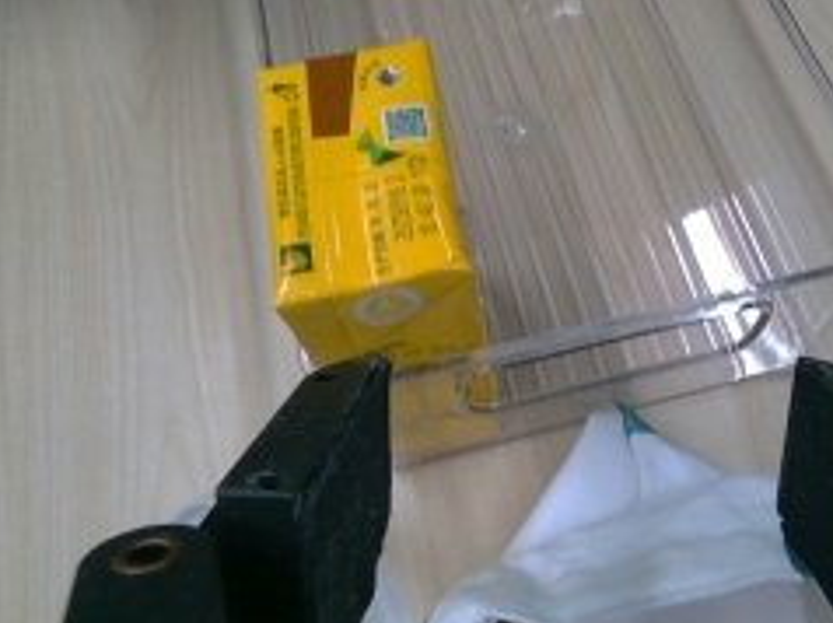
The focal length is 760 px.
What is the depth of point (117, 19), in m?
0.343
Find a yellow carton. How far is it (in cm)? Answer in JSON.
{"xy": [372, 274], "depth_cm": 15.1}
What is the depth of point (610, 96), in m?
0.311
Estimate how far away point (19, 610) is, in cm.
23.8
